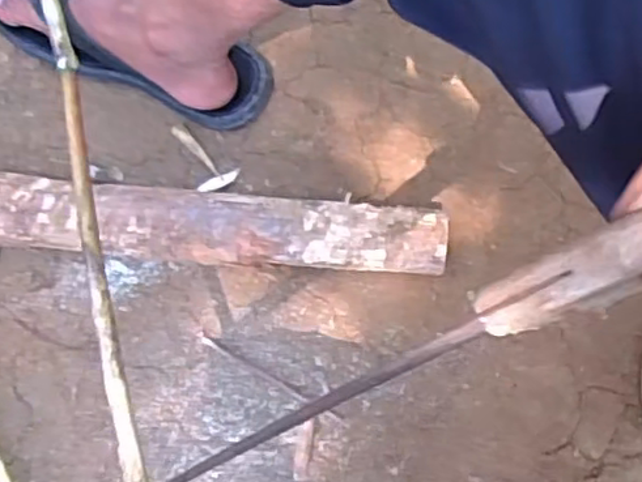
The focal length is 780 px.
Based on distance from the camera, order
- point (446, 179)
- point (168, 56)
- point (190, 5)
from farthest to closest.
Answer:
point (446, 179), point (168, 56), point (190, 5)

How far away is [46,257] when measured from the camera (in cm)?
74.8

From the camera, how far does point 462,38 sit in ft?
1.452

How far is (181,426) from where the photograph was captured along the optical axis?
70.3 cm

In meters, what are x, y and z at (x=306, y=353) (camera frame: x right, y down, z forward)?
(-0.012, 0.102, 0.712)

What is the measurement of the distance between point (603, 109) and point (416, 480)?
41.9 centimetres

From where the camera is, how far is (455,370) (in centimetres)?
71.1

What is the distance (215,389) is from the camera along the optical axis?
27.91 inches

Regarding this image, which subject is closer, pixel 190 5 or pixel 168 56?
pixel 190 5

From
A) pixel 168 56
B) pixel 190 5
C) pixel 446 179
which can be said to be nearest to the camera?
pixel 190 5

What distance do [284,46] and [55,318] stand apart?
0.341 meters

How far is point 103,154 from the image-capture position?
30.11 inches

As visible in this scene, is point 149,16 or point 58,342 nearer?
point 149,16

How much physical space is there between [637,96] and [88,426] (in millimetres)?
551

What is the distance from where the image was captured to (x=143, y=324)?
2.397 ft

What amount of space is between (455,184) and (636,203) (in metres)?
0.479

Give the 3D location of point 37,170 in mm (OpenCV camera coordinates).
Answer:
(-269, -67, 770)

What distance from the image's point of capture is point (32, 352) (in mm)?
729

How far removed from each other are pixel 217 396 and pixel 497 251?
292 millimetres

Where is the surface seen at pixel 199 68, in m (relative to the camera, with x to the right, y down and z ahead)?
(-0.105, -0.150, 0.697)

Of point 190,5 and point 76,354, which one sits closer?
point 190,5

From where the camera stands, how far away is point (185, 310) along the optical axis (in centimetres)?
73.3

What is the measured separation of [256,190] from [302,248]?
10.3 centimetres
